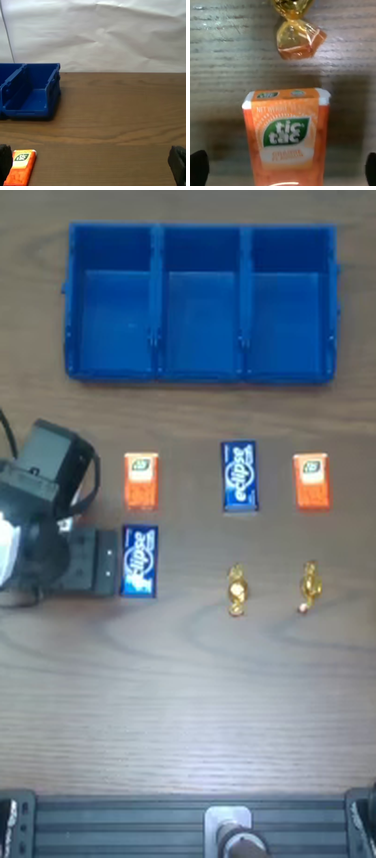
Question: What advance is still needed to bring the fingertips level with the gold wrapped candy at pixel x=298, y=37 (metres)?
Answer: 0.010

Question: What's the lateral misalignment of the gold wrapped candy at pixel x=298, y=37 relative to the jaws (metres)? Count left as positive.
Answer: -0.006

